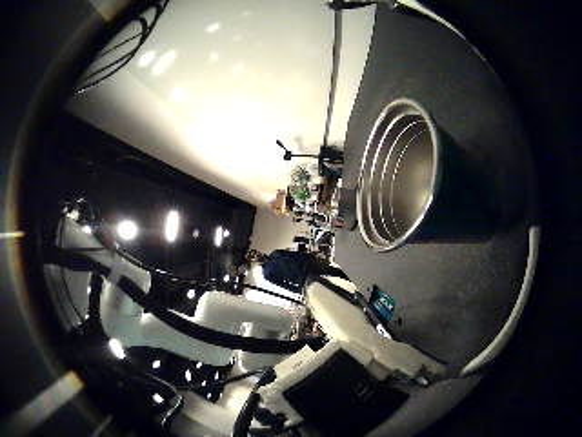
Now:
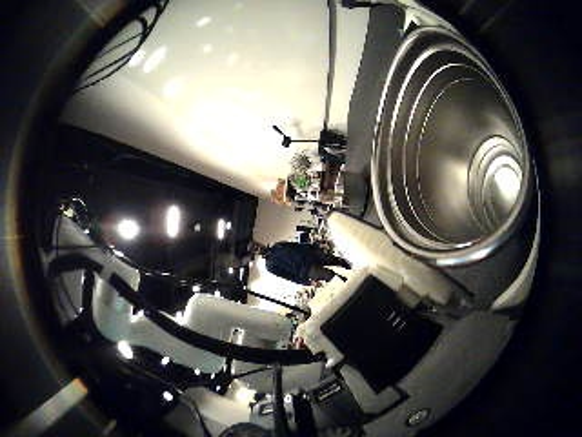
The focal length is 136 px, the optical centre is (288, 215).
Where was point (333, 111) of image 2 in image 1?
[333, 127]
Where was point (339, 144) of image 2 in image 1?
[337, 160]
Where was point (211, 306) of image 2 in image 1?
[221, 302]
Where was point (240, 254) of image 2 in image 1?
[237, 262]
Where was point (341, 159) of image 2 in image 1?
[338, 174]
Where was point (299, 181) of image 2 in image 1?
[298, 192]
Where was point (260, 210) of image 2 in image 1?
[259, 219]
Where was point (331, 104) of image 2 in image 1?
[332, 120]
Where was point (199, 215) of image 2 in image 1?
[198, 221]
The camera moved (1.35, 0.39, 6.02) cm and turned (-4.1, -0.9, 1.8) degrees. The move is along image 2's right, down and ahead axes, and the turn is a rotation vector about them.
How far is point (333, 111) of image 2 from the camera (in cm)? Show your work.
Same point in image 1: (333, 127)
Lens distortion: too large to triangulate
Depth ~ 85.0 cm
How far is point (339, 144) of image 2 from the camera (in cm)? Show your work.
Same point in image 1: (337, 160)
Lens distortion: too large to triangulate
Depth ~ 108.6 cm
